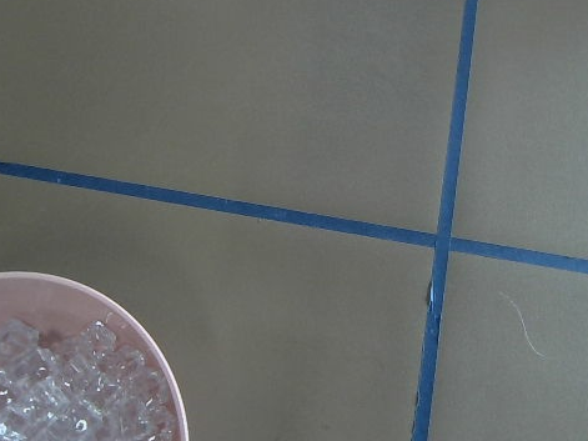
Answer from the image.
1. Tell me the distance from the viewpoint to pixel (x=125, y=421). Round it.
Its depth is about 0.36 metres.
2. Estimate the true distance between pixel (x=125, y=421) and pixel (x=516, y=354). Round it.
I'd say 0.26 metres.
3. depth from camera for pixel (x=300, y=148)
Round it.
Roughly 0.44 metres from the viewpoint.
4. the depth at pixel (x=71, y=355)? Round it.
Estimated at 0.37 metres.
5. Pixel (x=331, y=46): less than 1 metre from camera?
yep
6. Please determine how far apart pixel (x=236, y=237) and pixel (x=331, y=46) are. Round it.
The distance is about 0.17 metres.
